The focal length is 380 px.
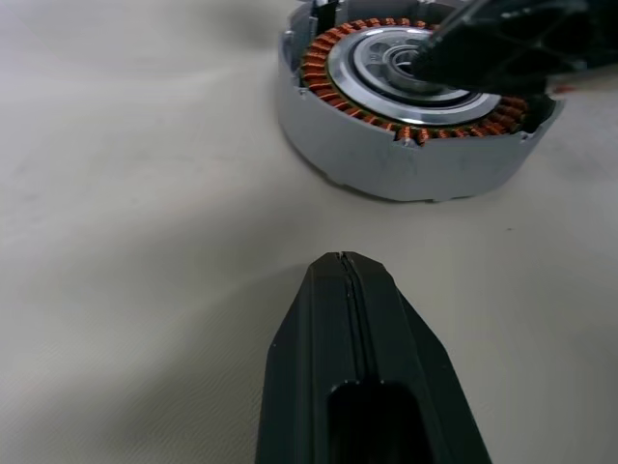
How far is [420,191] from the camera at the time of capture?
0.117 meters

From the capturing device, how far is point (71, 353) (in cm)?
9.0

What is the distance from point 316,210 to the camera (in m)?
0.121

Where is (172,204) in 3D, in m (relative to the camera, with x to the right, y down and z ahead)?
(-0.042, -0.009, 0.117)

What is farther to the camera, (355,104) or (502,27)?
(355,104)

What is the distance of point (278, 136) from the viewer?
0.455ft

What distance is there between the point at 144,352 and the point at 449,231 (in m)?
0.093

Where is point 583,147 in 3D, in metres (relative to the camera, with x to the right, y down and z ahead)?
(0.108, -0.034, 0.149)

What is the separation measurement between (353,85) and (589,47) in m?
0.063

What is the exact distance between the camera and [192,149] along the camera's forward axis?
13.1 cm

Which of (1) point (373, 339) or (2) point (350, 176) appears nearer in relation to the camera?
(1) point (373, 339)

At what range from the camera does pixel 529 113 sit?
0.122m

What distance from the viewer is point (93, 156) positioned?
0.414 ft

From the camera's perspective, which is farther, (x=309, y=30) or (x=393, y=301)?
(x=309, y=30)

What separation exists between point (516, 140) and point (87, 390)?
0.412ft

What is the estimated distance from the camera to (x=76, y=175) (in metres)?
0.121

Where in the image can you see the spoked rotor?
[415, 78]

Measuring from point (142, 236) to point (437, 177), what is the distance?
0.087 m
